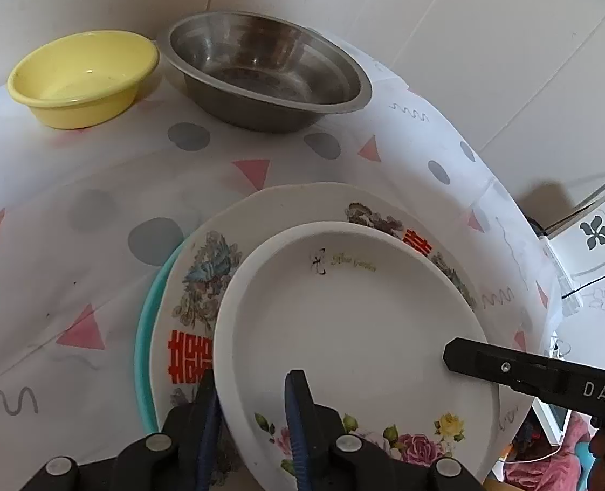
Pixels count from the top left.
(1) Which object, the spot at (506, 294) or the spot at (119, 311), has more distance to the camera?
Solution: spot at (506, 294)
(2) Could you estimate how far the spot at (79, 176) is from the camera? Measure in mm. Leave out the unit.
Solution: 187
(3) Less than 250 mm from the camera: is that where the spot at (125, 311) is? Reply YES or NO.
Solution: YES
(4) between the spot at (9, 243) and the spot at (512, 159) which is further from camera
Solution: spot at (512, 159)
